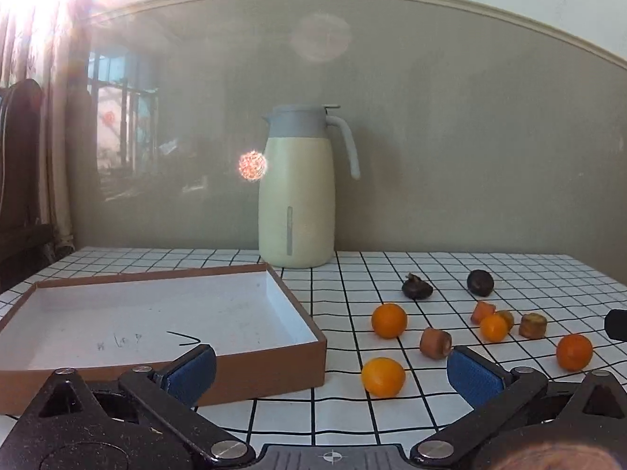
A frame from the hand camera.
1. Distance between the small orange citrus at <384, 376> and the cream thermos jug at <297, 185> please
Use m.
0.365 m
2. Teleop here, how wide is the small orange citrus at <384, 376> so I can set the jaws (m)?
0.037 m
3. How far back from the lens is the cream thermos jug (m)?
0.553 m
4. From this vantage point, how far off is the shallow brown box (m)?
0.350 m
